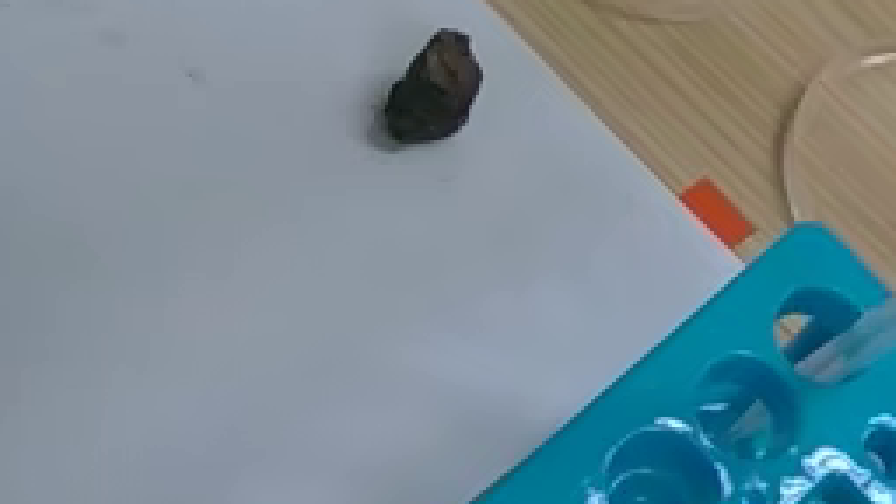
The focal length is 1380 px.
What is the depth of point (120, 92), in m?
0.32
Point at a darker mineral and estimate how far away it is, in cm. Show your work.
Position in the image: (435, 92)
Opposite edges: (398, 142), (470, 52)
Size in pixels = √((470 − 398)² + (142 − 52)²) = 115 px
Real size ≈ 2.8 cm
Distance from the camera = focal length × real size ÷ size in pixels = 1380 × 2.8 ÷ 115 = 33.6 cm
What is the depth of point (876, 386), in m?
0.30
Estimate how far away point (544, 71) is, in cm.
35.5
